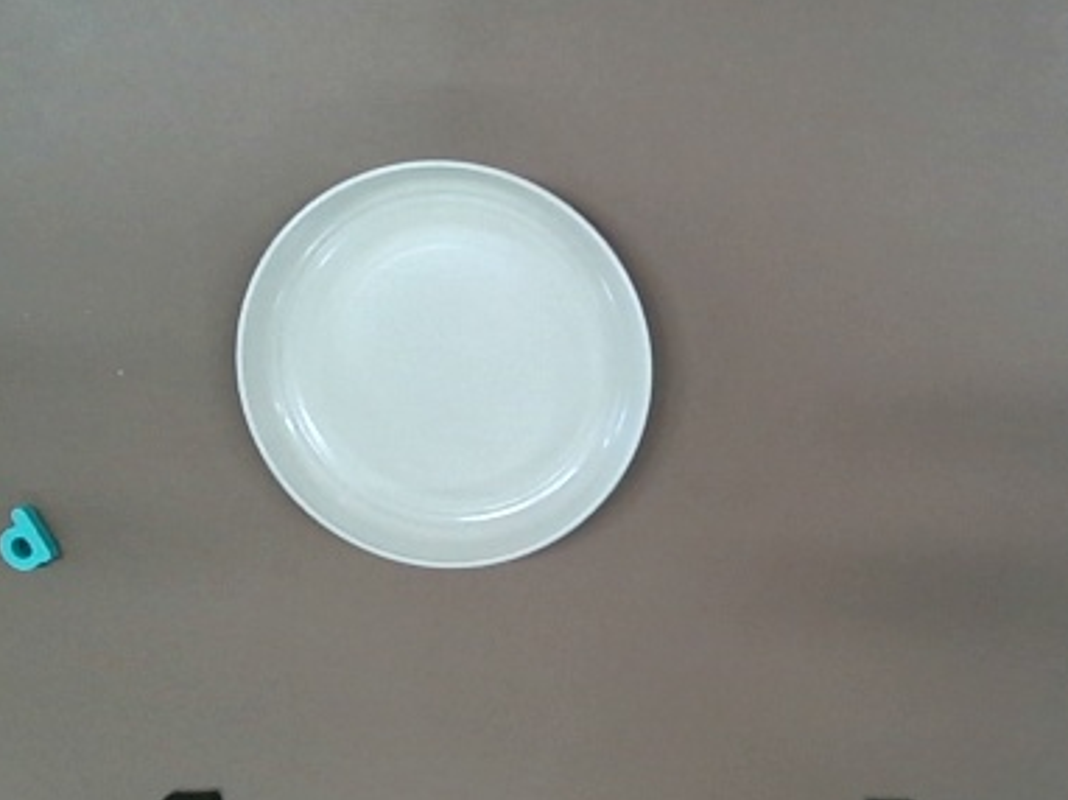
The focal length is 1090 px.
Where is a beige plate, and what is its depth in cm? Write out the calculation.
Pixel: (445, 362)
Edge pixels: (236, 363), (652, 363)
Size in the image = 652 - 236 = 416 px
True size: about 20.1 cm
Depth = focal length * true size / size in the image = 1090 * 20.1 / 416 = 52.7 cm
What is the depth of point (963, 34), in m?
0.50
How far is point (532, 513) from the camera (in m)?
0.55
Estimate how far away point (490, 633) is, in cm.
58.0
